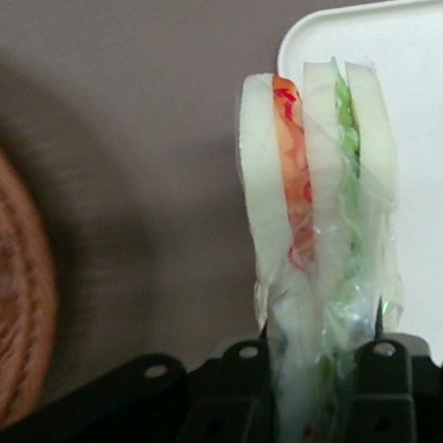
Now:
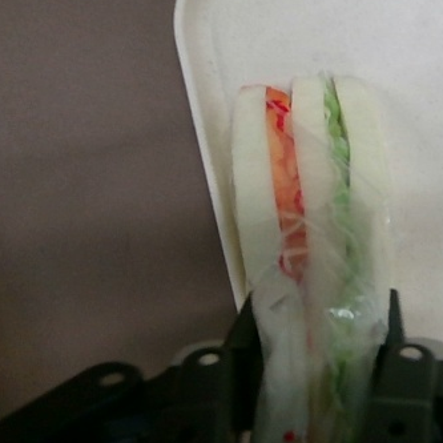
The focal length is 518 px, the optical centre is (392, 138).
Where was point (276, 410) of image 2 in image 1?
moved
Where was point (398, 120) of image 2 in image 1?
[407, 124]
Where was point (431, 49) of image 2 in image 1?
[429, 83]
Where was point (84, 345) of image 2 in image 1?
[210, 251]
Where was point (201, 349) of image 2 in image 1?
on the gripper
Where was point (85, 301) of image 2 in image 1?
[212, 225]
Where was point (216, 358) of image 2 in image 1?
on the gripper
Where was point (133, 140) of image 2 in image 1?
hidden
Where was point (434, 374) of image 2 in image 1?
on the gripper
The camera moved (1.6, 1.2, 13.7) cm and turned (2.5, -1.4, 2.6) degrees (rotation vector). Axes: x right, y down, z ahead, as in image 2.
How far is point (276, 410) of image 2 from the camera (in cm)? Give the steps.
In image 1: it moved, so can't triangulate
Estimated depth ~ 11.6 cm
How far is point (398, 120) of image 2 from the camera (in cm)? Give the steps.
In image 1: (407, 124)
Lens distortion: small
Corrected for the turn = (407, 124) rotated by (-2.5, 1.4, -2.6) degrees = (420, 146)
Shift in y = 146 - 120 = 26 px
Pixels from centre = 146 - 138 = 8 px
Depth = (focal length * move down - pixels from centre * move ahead) / shift = (518 * 1.2 - 8 * 13.7) / 26 = (621.6 - 109.6) / 26 = 512 / 26 = 19.7 cm
